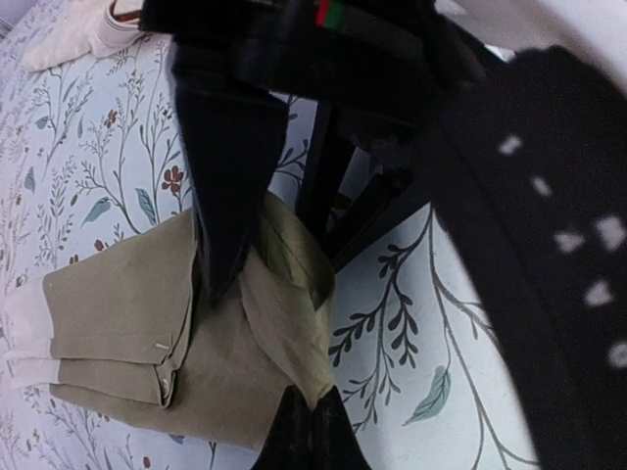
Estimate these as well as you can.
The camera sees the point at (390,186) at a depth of 9.2 cm.
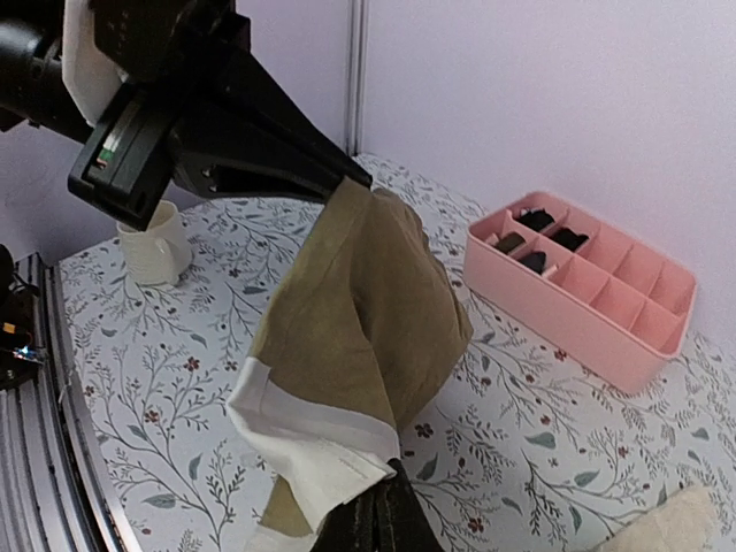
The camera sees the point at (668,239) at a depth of 46.5 cm.
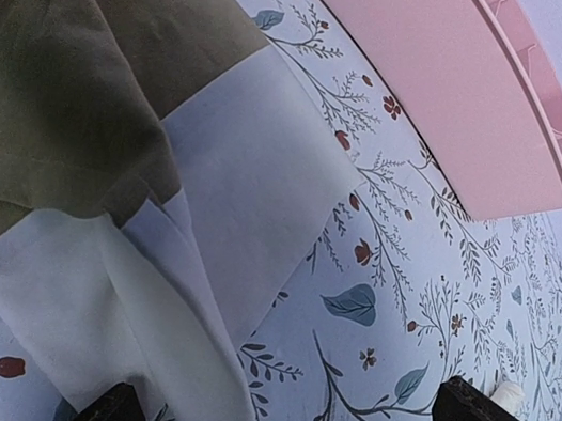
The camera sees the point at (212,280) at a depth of 12.0 cm.
